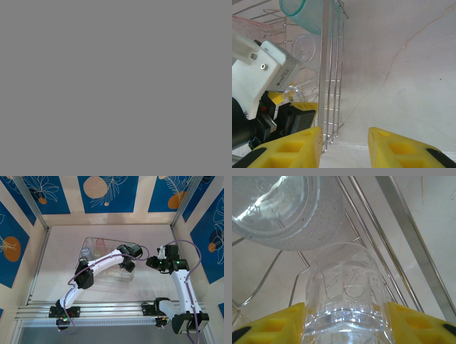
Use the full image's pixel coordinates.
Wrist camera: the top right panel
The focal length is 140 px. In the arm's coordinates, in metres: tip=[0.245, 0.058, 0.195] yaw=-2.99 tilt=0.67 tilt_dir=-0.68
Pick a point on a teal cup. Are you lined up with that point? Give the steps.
Teal cup: at (301, 14)
Spot straight below the gripper: (391, 103)
Offset right in the image ≈ -0.107 m
Offset up in the image ≈ 0.139 m
Image right, in the arm's axes = (cos(yaw), sin(yaw)) = (cos(-2.99), sin(-2.99)) = (-0.989, -0.151)
Image up, in the arm's axes = (-sin(yaw), cos(yaw)) = (0.151, -0.989)
Move = offset right * image right + offset up * image up = -0.107 * (-0.989, -0.151) + 0.139 * (0.151, -0.989) = (0.127, -0.121) m
Goal = tip + move = (0.245, 0.058) + (0.127, -0.121) = (0.372, -0.063) m
Distance to move = sqrt(0.127^2 + (-0.121)^2) = 0.175 m
Lined up (within 0.02 m)? 0.175 >= 0.02, so no
